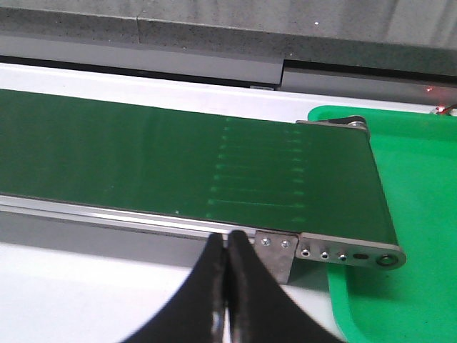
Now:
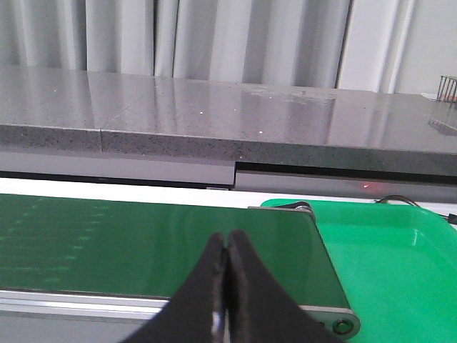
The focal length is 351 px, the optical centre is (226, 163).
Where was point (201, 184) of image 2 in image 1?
[244, 81]
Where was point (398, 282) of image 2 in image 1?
[447, 205]
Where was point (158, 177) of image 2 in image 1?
[199, 73]
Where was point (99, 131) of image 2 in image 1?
[136, 19]
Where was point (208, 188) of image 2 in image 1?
[251, 87]
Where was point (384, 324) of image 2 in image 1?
[425, 249]
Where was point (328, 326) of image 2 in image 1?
[371, 258]
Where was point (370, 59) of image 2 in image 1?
out of view
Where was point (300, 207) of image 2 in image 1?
[354, 123]
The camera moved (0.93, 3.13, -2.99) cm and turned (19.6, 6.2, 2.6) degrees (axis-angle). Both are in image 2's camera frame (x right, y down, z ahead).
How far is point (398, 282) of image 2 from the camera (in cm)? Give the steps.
Match in image 1: (447, 205)
Lens distortion: small
With the camera's turn undone = (447, 205) rotated by (-19.6, -6.2, -2.6) degrees = (420, 320)
Parallax in y = 320 − 282 = 38 px
Pixels from centre = 320 − 163 = 157 px
Depth = (focal length × move down − pixels from centre × move ahead) / parallax = (351 × 3.13 − 157 × (-2.99)) / 38 = (1098.63 − (-469.43)) / 38 = 1568.06 / 38 = 41.3 cm
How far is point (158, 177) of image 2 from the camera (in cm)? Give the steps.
Match in image 1: (199, 73)
Lens distortion: small
With the camera's turn undone = (199, 73) rotated by (-19.6, -6.2, -2.6) degrees = (160, 197)
Parallax in y = 197 − 177 = 20 px
Pixels from centre = 197 − 163 = 34 px
Depth = (focal length × move down − pixels from centre × move ahead) / parallax = (351 × 3.13 − 34 × (-2.99)) / 20 = (1098.63 − (-101.66)) / 20 = 1200.29 / 20 = 60.0 cm
